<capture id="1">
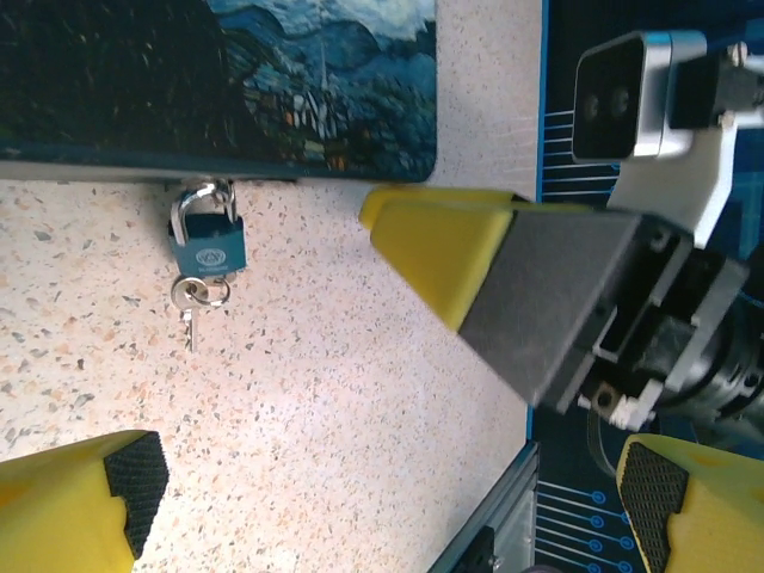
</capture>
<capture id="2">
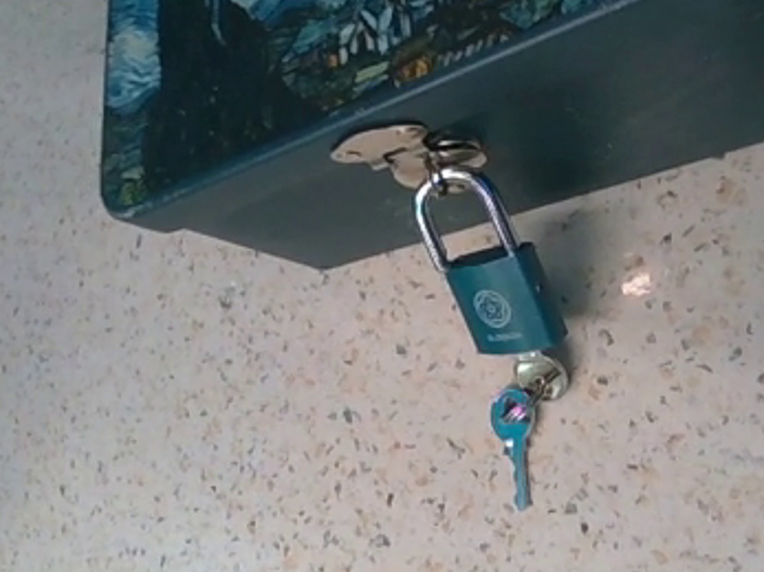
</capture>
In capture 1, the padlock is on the left.
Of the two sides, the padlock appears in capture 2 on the right.
